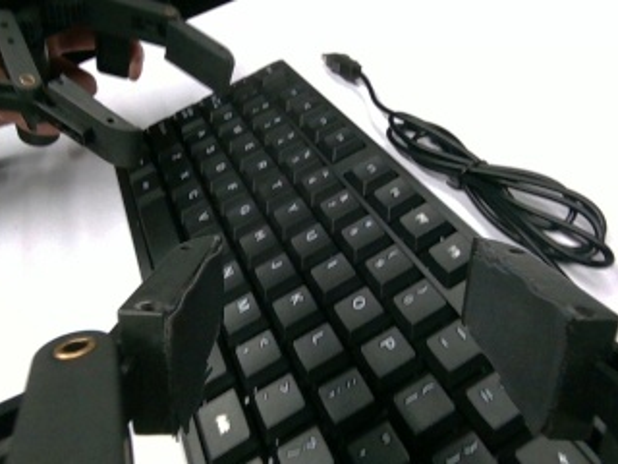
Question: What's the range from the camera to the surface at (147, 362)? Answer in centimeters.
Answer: About 7 cm

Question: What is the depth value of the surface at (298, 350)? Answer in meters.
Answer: About 0.14 m

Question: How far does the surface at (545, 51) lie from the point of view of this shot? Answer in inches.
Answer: About 10 in

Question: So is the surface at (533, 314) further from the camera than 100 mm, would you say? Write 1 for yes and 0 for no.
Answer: 0

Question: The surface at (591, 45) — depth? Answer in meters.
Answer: About 0.24 m

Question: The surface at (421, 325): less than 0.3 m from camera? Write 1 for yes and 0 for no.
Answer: 1

